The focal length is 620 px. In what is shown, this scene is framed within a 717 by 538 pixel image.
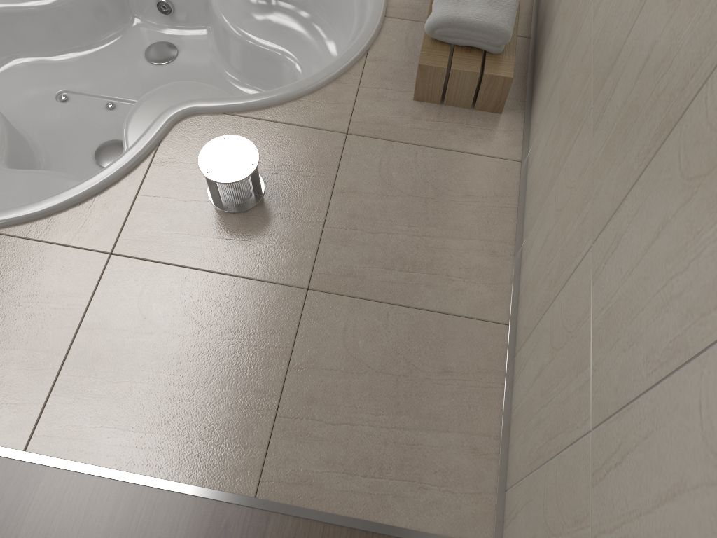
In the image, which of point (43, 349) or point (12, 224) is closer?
point (43, 349)

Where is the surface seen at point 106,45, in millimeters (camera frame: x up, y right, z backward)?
(997, -1126, -2777)

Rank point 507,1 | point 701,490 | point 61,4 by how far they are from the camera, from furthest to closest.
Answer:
point 61,4
point 507,1
point 701,490

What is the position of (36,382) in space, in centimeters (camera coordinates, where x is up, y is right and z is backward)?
(-25, -71, -138)

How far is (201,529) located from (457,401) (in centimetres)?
60

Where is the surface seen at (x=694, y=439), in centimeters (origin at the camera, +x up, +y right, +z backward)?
(-16, 31, -58)

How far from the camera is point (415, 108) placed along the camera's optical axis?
1.80 meters

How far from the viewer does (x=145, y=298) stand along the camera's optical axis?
1485mm

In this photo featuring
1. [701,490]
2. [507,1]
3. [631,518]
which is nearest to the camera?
[701,490]

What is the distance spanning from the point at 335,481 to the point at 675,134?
0.92 metres

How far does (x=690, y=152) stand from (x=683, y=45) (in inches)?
6.5

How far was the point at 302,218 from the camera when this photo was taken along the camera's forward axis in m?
1.61

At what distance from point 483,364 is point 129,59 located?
2.18 meters

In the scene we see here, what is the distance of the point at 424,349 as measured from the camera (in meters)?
1.44

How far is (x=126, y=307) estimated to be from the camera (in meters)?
1.47

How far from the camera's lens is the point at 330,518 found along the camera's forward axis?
1.26 m

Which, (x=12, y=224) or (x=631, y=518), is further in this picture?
(x=12, y=224)

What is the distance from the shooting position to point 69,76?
2685 millimetres

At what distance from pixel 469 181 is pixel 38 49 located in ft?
6.91

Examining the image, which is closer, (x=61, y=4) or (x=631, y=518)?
(x=631, y=518)

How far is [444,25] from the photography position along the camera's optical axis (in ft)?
5.47

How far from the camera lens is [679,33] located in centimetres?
79

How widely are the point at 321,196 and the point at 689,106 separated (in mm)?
1036
